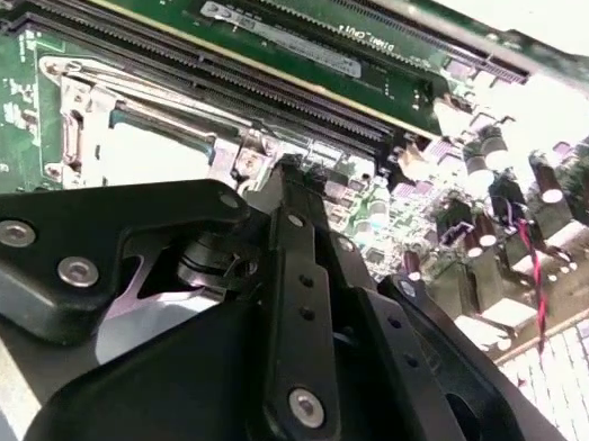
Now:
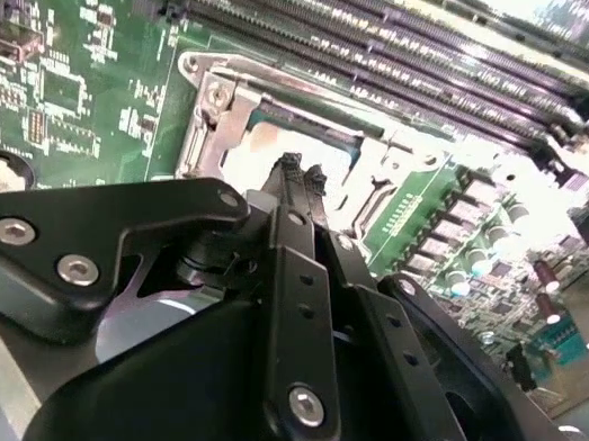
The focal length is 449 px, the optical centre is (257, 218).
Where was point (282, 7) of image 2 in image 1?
[115, 21]
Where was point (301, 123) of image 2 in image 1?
[158, 122]
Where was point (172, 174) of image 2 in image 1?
[60, 163]
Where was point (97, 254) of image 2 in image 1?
on the gripper
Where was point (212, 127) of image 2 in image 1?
[80, 125]
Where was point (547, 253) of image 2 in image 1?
[414, 245]
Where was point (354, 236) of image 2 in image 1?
hidden
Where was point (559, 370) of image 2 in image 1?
hidden
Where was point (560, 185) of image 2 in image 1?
[389, 191]
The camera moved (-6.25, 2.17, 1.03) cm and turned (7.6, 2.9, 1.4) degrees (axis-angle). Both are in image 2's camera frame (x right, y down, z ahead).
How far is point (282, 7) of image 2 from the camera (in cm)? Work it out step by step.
Same point in image 1: (115, 21)
Lens distortion: small
Without the rotation = (115, 21) rotated by (-7.6, -2.9, -1.4) degrees = (93, 89)
Parallax in x = 93 - 282 = -189 px
Pixels from centre = 93 - 257 = -164 px
Depth = (focal length · move right - pixels from centre · move ahead) / parallax = (449 · (-6.25) - (-164) · 1.03) / (-189) = (-2806.25 - (-168.92)) / (-189) = -2637.33 / (-189) = 14.0 cm
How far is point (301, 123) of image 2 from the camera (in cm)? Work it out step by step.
Same point in image 1: (158, 122)
Lens distortion: small
Without the rotation = (158, 122) rotated by (-7.6, -2.9, -1.4) degrees = (134, 185)
Parallax in x = 134 - 301 = -167 px
Pixels from centre = 134 - 257 = -123 px
Depth = (focal length · move right - pixels from centre · move ahead) / parallax = (449 · (-6.25) - (-123) · 1.03) / (-167) = (-2806.25 - (-126.69)) / (-167) = -2679.56 / (-167) = 16.0 cm
